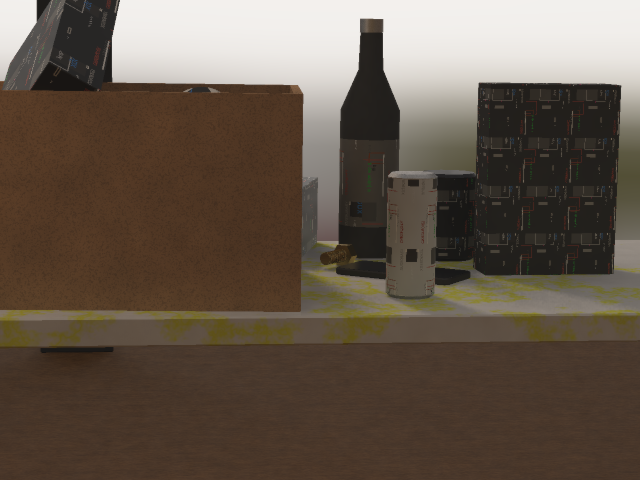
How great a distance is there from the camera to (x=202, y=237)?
146.7 cm

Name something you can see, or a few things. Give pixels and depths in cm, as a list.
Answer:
- can (455, 215): 182.3 cm

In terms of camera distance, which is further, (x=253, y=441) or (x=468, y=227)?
(x=253, y=441)

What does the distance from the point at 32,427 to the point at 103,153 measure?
277.3cm

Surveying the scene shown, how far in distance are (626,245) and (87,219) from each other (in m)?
0.852

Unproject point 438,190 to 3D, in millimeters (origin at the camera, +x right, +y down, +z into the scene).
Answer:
(148, -62, 1821)

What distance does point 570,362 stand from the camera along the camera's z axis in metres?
5.025

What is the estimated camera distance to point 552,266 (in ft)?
5.706

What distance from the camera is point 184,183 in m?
1.459

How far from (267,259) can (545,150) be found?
42.1 centimetres

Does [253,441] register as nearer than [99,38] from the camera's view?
No

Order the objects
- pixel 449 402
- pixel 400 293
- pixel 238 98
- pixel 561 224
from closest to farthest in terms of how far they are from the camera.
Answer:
1. pixel 238 98
2. pixel 400 293
3. pixel 561 224
4. pixel 449 402

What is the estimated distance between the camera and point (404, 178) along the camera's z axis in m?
1.541

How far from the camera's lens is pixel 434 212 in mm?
1558

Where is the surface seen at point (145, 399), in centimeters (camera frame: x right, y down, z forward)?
(-52.9, 48.3, 442.8)

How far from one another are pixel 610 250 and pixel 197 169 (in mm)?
558

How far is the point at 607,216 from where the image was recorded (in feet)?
5.711

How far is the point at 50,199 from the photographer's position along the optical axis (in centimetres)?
145.7
